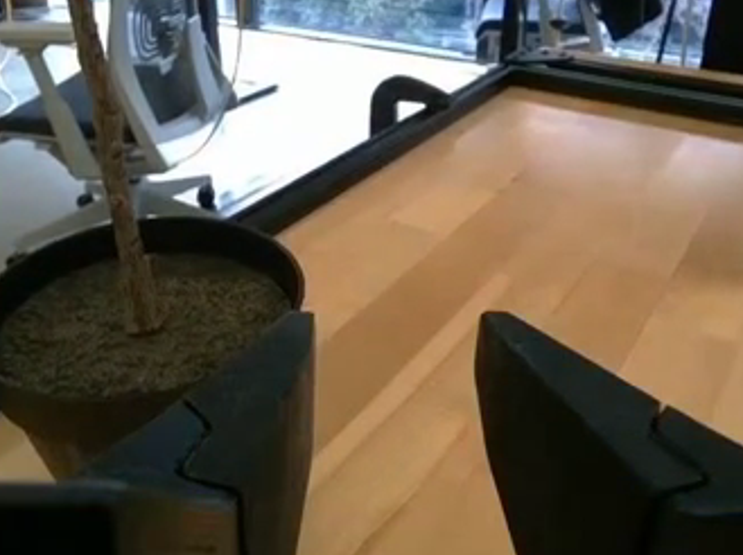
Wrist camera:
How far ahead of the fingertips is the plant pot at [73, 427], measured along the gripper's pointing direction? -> 10.5 centimeters
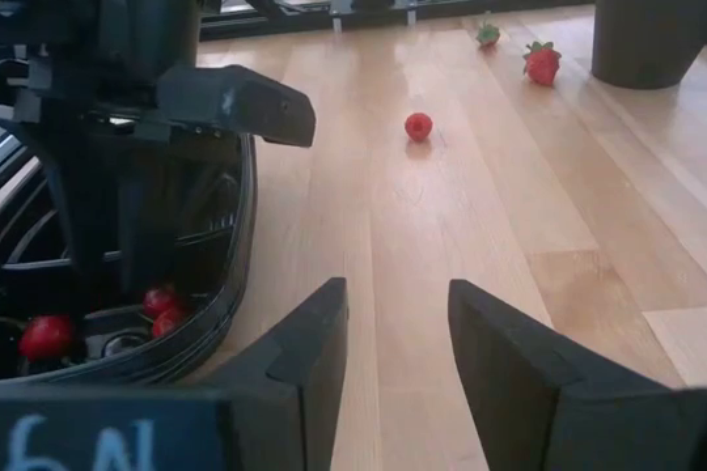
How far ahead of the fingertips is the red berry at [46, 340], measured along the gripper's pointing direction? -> 8.7 centimeters
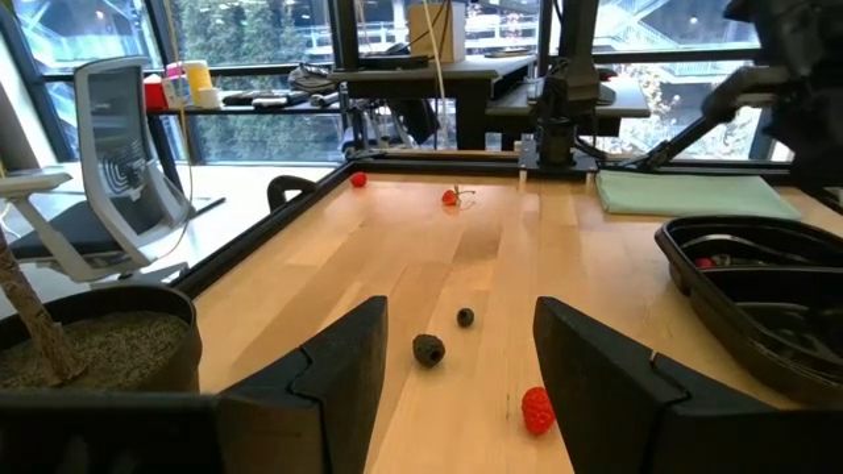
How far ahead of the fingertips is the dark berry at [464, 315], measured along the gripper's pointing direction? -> 24.9 centimeters
